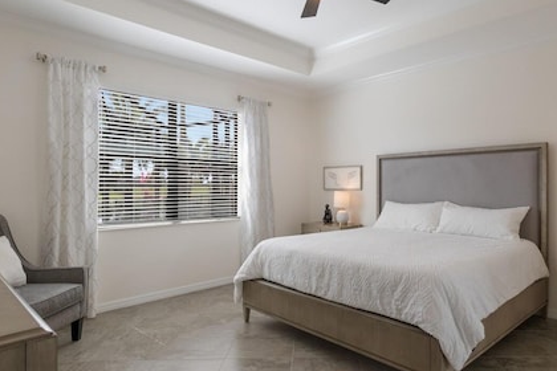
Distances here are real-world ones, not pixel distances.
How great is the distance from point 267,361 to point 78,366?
1.30 m

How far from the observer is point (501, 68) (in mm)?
3469

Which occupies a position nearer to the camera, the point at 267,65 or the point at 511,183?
the point at 511,183

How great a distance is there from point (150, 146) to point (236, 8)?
1738 mm

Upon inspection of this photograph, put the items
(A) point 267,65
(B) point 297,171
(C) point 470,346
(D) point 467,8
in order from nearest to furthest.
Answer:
(C) point 470,346
(D) point 467,8
(A) point 267,65
(B) point 297,171

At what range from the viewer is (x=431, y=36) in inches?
134

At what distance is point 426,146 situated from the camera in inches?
162

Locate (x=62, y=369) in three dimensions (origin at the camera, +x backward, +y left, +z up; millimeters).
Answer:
(-2620, 1454, -1258)

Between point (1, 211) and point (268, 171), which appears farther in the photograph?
point (268, 171)

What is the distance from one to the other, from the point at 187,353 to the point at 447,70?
3.84 meters

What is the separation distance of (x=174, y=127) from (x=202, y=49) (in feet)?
3.20

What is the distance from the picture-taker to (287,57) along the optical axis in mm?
4409

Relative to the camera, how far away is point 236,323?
10.9ft

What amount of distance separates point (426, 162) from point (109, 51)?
361cm

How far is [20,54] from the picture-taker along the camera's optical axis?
3.38m

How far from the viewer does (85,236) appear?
356cm

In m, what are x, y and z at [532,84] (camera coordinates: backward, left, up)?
(-3.26, -2.49, 0.99)

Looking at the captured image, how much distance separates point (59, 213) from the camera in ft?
11.3

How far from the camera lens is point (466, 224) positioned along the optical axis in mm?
3333

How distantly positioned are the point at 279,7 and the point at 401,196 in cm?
252

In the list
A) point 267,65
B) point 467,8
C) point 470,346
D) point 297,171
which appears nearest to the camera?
point 470,346

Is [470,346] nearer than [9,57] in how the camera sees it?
Yes

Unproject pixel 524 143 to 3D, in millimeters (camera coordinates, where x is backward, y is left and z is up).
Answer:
(-3286, -2431, 412)
